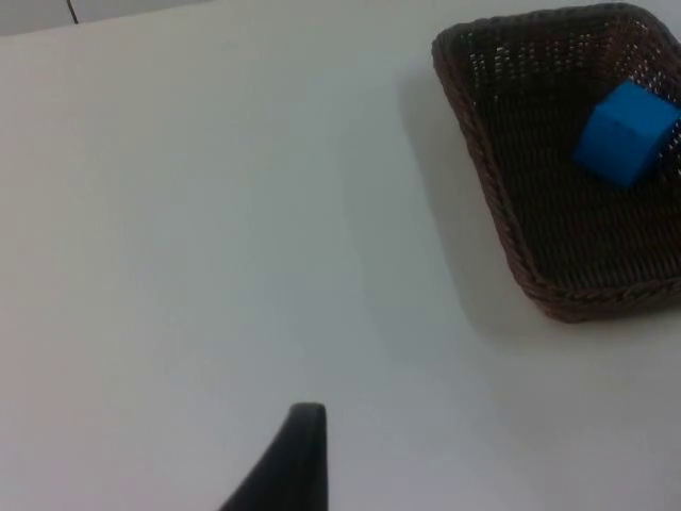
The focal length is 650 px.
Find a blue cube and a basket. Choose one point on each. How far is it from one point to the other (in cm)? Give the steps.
Blue cube: at (627, 132), depth ≈ 47.6 cm
Basket: at (480, 159), depth ≈ 46.1 cm
Difference across the image ≈ 11.1 cm
Depth difference = 47.6 − 46.1 = 1.5 cm
Total distance = √(difference across the image² + depth difference²) = √(11.1² + 1.5²) = 11.2 cm
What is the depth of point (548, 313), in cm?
44.7
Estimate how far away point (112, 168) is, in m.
0.554
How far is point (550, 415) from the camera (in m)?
0.414
